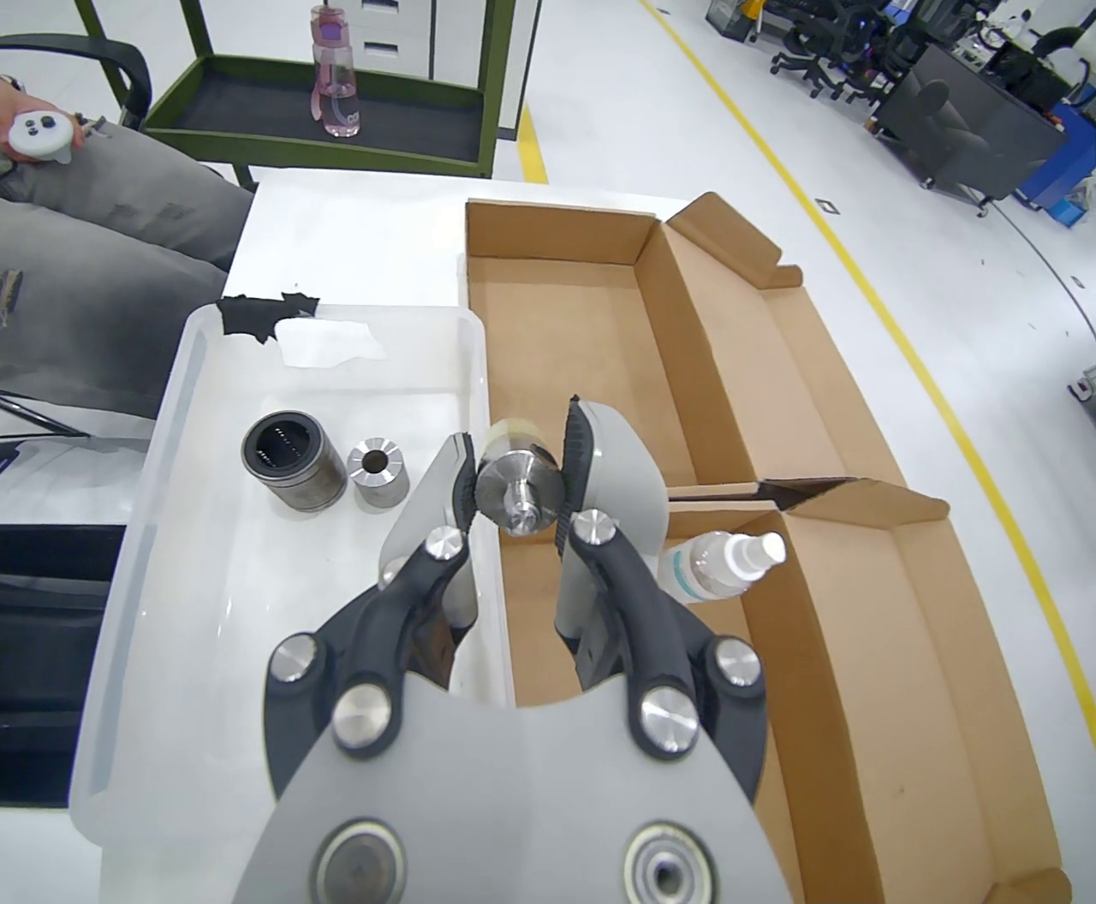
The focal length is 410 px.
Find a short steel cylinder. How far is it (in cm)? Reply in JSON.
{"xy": [513, 507], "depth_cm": 10.6}
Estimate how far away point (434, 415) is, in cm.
37.1
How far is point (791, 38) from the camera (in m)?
2.824
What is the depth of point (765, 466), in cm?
32.5
